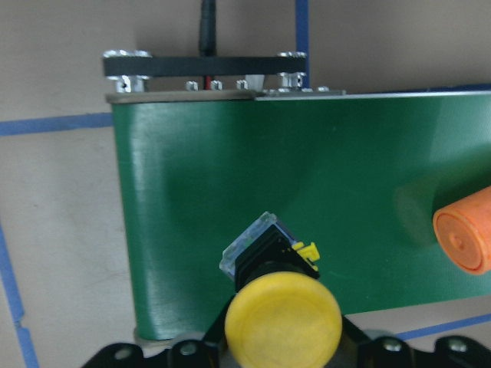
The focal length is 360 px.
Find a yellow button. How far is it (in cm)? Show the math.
Pixel: (284, 322)
Endpoints: (225, 320), (341, 320)
Size in the image = 341 - 225 = 116 px
Physical size ~ 3.9 cm
Depth = focal length * physical size / size in the image = 360 * 3.9 / 116 = 12.1 cm
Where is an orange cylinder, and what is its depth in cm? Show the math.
Pixel: (462, 222)
Endpoints: (461, 198), (461, 268)
Size in the image = 268 - 198 = 70 px
Physical size ~ 4.6 cm
Depth = focal length * physical size / size in the image = 360 * 4.6 / 70 = 23.7 cm
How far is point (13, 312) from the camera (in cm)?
28.3
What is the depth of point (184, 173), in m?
0.20
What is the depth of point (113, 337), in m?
0.30
